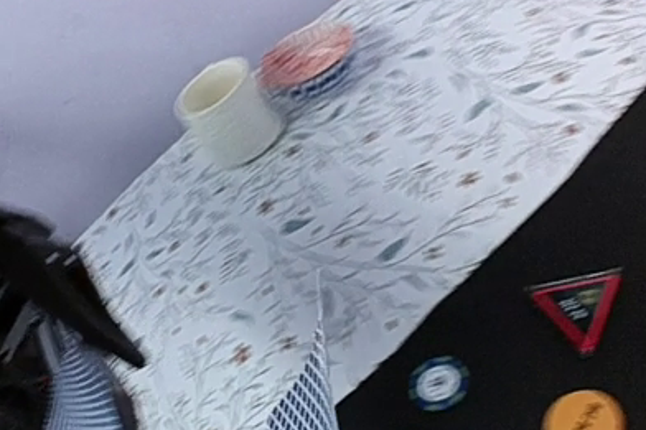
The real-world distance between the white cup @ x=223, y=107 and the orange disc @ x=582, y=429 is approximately 17.7 inches.
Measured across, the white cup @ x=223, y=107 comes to 3.4 inches.
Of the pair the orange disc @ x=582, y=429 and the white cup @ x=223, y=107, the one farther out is the white cup.
